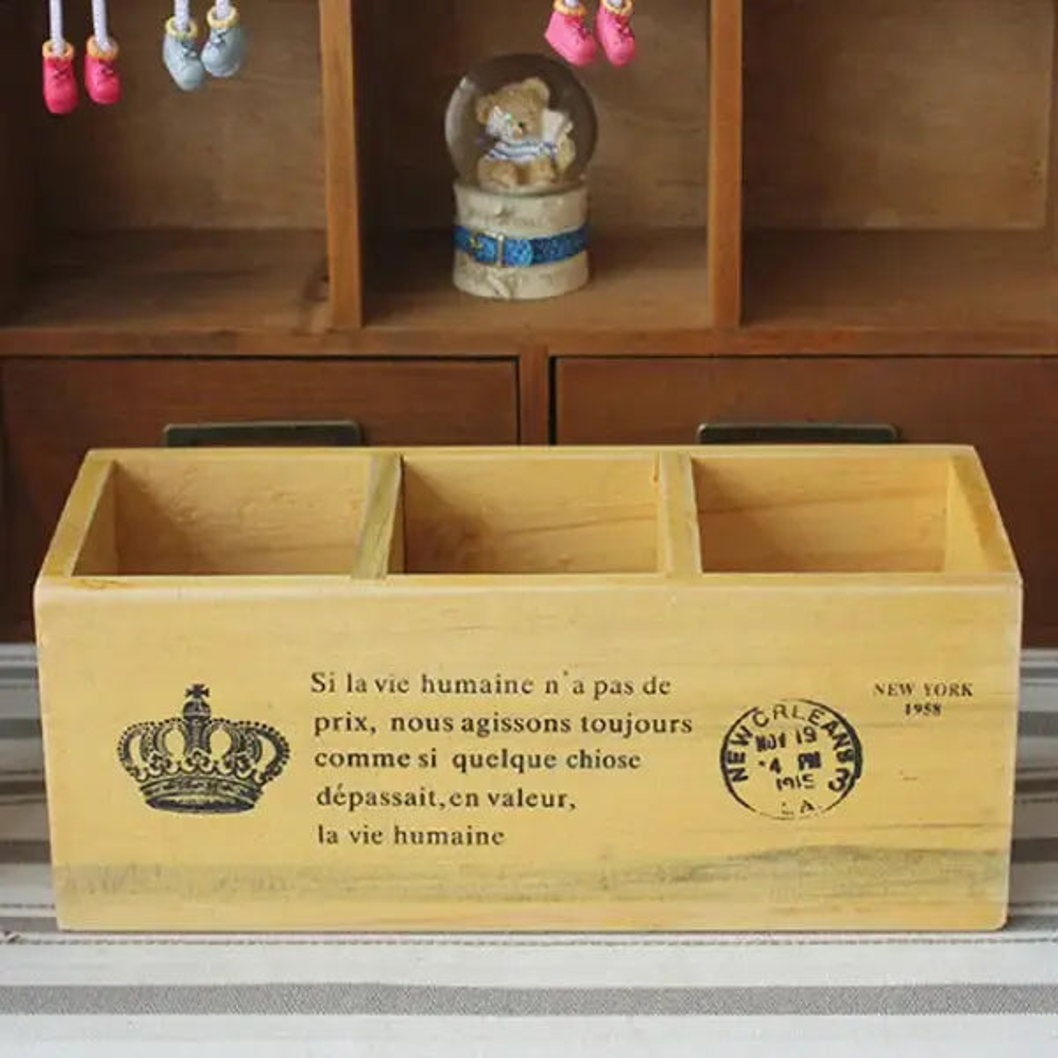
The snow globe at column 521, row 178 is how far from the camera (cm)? 107.4
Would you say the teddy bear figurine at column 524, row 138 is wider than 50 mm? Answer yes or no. No.
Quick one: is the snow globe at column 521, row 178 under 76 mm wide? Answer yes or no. Yes.
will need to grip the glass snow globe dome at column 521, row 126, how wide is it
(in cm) 4.8
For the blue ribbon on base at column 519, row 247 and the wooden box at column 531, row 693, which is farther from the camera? blue ribbon on base
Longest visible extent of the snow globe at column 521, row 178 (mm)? 76
